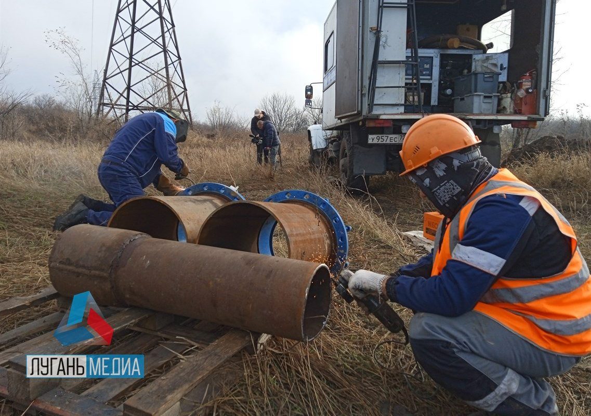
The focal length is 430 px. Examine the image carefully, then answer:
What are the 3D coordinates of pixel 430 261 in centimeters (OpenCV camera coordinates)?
(74, 29, 237)

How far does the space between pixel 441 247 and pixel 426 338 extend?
416mm

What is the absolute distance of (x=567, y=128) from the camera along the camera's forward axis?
15.2 meters

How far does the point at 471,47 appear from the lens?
6.78m

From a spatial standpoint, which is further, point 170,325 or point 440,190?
point 170,325

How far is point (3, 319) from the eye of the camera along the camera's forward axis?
8.82 feet

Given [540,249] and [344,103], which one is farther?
[344,103]

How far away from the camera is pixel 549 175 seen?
281 inches

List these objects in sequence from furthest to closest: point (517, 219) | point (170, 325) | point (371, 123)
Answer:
point (371, 123), point (170, 325), point (517, 219)

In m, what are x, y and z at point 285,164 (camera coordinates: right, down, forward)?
(-0.30, -1.28, 12.59)

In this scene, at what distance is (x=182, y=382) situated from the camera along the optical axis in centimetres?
169

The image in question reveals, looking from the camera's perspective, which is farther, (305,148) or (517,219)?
(305,148)

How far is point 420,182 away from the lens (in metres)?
2.00

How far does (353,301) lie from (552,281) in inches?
61.3

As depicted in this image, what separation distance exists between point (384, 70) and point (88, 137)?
10.1 meters

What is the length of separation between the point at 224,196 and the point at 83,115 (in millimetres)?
11365

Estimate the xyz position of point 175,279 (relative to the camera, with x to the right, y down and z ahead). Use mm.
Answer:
(-604, 361, 2180)

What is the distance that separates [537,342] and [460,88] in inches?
225

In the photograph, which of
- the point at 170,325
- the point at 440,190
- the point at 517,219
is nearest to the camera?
the point at 517,219

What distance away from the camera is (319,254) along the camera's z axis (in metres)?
2.88

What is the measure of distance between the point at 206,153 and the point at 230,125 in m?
15.4

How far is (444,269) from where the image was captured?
1767mm

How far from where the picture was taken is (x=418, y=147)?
6.45ft
